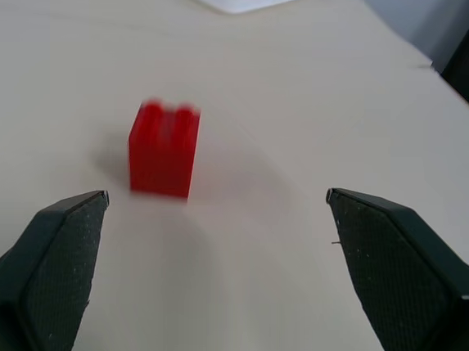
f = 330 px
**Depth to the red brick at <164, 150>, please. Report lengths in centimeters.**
About 14.8 cm.

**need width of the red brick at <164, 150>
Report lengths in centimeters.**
It's about 3.1 cm across.

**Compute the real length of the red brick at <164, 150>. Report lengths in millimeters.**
Approximately 45 mm.

